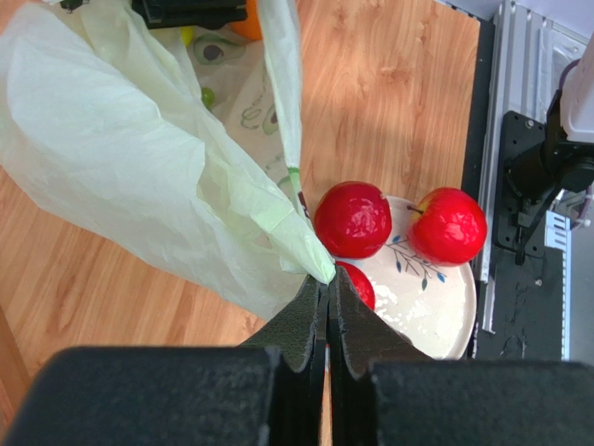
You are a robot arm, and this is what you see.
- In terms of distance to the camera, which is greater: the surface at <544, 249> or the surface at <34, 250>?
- the surface at <544, 249>
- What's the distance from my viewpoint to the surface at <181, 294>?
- 38.2 centimetres
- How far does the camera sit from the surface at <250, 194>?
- 13.8 centimetres
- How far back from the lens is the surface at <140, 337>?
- 36.4 centimetres
